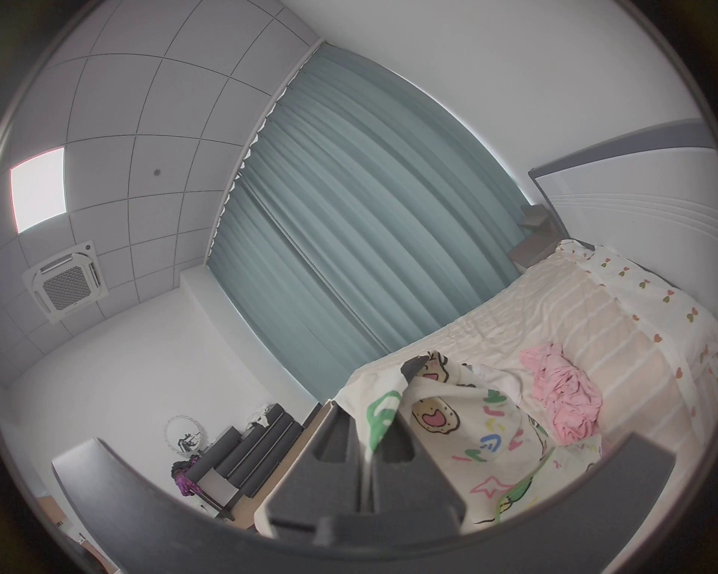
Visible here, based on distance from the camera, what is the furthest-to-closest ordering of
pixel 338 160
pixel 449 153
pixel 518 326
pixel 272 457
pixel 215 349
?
pixel 215 349
pixel 272 457
pixel 338 160
pixel 449 153
pixel 518 326

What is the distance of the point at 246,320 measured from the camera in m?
2.65

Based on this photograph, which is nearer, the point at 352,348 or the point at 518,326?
the point at 518,326

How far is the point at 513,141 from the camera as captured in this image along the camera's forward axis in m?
0.65

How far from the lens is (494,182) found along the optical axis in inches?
42.10

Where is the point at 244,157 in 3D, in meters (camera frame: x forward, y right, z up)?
(1.718, -1.273, 1.454)

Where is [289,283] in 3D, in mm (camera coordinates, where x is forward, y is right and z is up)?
(2017, -740, 34)

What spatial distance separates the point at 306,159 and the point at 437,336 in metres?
1.77

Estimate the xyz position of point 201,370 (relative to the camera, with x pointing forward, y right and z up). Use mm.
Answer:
(2036, -2129, -1134)

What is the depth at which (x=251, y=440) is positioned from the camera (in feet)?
5.80

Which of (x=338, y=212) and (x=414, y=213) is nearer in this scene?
(x=414, y=213)

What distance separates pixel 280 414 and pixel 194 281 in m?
2.32

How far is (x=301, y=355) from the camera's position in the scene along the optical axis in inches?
93.36

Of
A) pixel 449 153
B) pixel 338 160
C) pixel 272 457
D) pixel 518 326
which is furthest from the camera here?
pixel 272 457

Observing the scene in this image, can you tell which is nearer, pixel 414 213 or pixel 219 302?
pixel 414 213

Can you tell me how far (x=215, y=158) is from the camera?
1.48 meters

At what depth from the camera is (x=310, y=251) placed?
1.77 meters

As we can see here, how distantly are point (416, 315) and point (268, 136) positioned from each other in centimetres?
224.8

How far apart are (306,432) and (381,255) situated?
97.48 inches

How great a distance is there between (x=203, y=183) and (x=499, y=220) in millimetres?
2820

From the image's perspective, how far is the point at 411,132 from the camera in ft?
3.73

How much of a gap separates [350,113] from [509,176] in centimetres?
128.0

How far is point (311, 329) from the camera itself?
6.937ft
